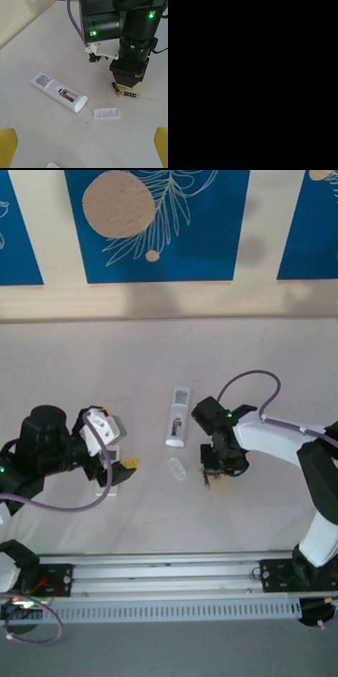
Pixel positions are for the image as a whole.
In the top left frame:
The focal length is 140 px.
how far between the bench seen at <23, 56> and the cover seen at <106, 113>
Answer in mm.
About 372 millimetres apart.

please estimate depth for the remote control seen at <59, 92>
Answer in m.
Looks like 0.360 metres.

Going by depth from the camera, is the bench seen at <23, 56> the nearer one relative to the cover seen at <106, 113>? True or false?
false

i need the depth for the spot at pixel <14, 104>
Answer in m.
0.385 metres, roughly.

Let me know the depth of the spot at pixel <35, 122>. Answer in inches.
Depth: 13.4 inches.

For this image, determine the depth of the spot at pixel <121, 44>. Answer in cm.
Close to 25.5 centimetres.

